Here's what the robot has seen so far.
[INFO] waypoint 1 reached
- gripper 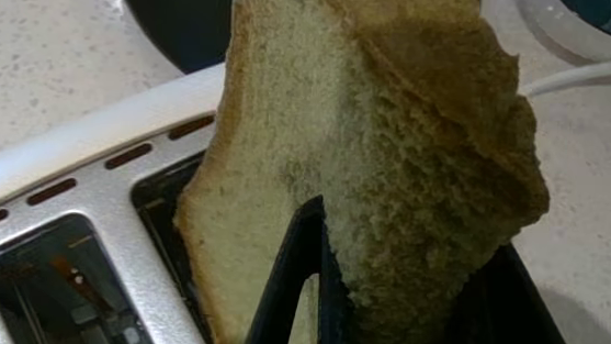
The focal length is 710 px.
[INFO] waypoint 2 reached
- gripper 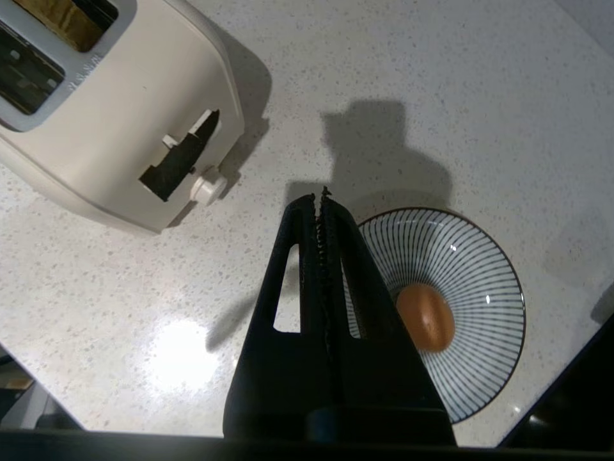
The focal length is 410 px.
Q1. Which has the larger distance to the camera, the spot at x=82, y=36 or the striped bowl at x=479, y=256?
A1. the striped bowl at x=479, y=256

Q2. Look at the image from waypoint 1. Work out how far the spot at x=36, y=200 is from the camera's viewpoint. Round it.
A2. 0.17m

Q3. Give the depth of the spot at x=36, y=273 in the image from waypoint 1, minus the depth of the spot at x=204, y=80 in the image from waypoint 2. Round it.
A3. -0.04m

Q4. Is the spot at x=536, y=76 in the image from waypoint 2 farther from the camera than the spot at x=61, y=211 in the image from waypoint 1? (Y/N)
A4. Y

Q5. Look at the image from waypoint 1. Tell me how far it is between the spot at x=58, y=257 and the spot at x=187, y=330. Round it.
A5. 0.04m

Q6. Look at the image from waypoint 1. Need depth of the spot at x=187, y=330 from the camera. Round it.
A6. 0.17m

